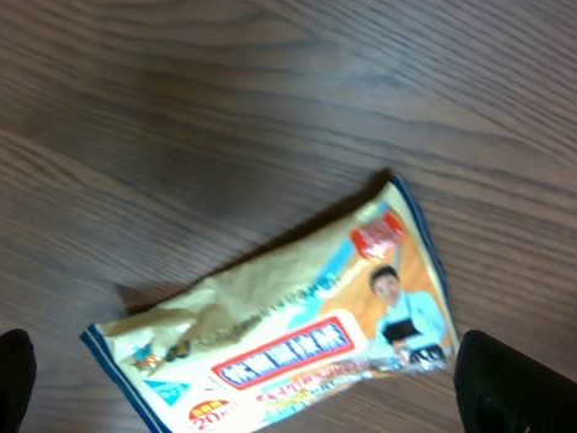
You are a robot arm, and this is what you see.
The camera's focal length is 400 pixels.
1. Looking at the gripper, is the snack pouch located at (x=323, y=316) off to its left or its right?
The answer is right.
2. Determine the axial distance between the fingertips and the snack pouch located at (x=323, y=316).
That'd be 123 millimetres.
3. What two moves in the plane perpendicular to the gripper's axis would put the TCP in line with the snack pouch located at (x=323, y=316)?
Shift 54 millimetres right and 95 millimetres down.
